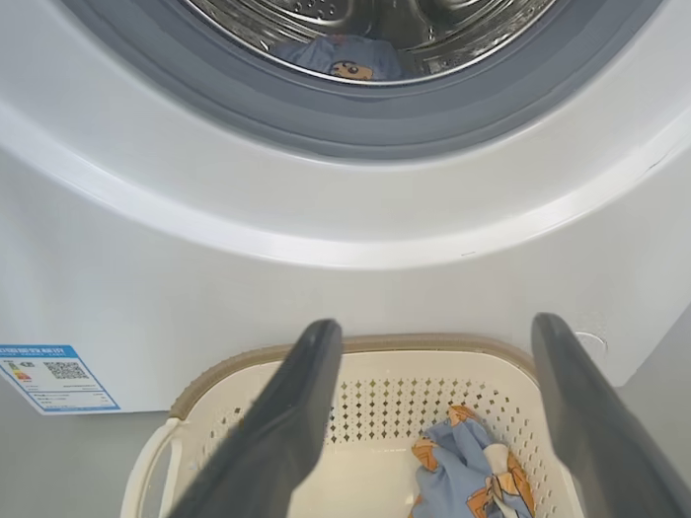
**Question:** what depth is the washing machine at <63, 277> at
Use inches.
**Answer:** Roughly 13.5 inches

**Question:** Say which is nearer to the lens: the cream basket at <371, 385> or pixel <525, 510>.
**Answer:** Pixel <525, 510>

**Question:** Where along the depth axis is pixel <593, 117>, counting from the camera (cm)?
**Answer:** Roughly 26.3 centimetres

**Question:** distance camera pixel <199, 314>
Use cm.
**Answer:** Roughly 37.4 centimetres

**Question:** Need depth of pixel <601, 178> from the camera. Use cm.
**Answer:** Roughly 28.6 centimetres

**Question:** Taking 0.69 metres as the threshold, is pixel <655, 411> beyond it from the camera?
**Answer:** No

